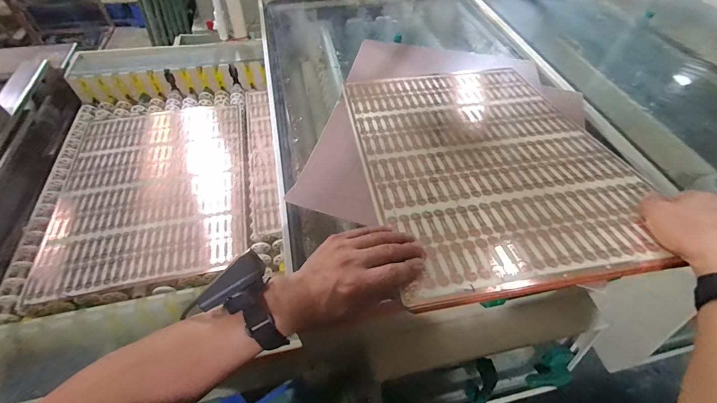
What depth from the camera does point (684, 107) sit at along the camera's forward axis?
72.6 centimetres

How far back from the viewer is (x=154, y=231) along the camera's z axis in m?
0.665

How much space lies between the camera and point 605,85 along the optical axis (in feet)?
2.500

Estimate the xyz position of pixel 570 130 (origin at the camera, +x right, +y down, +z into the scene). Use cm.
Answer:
(36.9, -12.3, 56.4)

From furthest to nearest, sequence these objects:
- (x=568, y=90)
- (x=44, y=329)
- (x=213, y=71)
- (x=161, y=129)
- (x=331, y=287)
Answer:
(x=213, y=71), (x=161, y=129), (x=568, y=90), (x=44, y=329), (x=331, y=287)

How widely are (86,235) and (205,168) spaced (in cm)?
27.0

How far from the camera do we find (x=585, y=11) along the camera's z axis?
99.7 centimetres

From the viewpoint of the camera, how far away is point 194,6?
2.152 m

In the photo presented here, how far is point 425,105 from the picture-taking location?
62.4 cm

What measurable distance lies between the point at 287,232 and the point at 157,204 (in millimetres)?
402

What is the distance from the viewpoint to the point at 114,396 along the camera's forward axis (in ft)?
0.970

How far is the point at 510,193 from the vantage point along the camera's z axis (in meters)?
0.450

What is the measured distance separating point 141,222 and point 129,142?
0.271 meters

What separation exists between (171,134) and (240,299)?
0.694 m

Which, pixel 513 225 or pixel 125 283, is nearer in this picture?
pixel 513 225

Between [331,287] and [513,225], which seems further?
[513,225]

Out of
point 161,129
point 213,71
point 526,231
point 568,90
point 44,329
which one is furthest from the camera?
point 213,71

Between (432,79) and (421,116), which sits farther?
(432,79)

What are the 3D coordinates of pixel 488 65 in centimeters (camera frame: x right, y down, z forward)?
(30.0, -31.5, 74.9)

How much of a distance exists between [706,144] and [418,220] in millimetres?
633

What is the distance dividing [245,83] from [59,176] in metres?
0.530

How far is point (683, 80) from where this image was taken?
2.482 feet

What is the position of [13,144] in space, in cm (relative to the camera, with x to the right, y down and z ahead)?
(-78.3, -13.0, 73.7)
